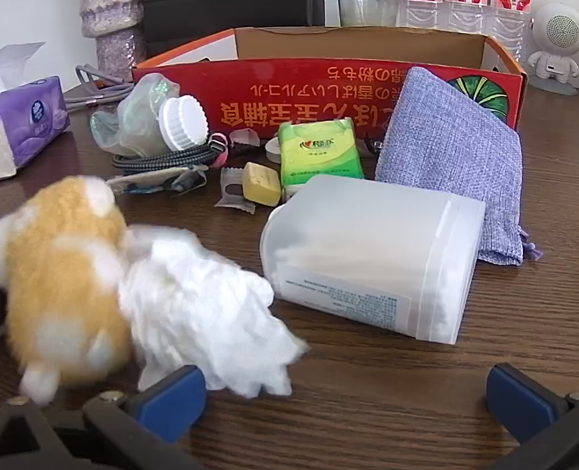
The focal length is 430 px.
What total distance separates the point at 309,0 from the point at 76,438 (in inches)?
22.01

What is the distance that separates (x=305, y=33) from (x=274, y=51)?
4.7cm

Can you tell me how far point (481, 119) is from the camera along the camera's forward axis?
10.60 inches

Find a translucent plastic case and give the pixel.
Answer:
[376, 256]

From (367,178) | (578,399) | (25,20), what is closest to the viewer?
(578,399)

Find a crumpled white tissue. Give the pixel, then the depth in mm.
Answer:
(207, 308), 128 mm

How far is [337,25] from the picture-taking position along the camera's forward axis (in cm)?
60.5

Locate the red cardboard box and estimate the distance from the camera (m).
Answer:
(323, 105), 0.327 m

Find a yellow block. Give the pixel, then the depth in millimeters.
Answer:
(262, 184), 264 millimeters

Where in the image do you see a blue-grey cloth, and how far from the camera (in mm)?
(457, 163), 241 mm

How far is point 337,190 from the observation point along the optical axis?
0.196 meters

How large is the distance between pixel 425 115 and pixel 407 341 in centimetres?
15.5

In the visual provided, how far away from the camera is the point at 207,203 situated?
0.280m

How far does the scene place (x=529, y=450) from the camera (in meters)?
0.059

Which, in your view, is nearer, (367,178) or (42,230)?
(42,230)

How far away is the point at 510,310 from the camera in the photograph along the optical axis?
178 mm

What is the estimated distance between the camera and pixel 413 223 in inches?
6.57

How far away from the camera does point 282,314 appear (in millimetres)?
191

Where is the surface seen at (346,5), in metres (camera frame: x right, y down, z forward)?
(0.074, -0.340, 0.570)

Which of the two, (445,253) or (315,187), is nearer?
(445,253)

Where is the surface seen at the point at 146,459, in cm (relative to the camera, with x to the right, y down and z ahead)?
(-2.6, 3.8, 6.5)

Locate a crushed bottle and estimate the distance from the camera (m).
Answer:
(155,120), 0.277 m

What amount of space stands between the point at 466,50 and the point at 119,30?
520mm
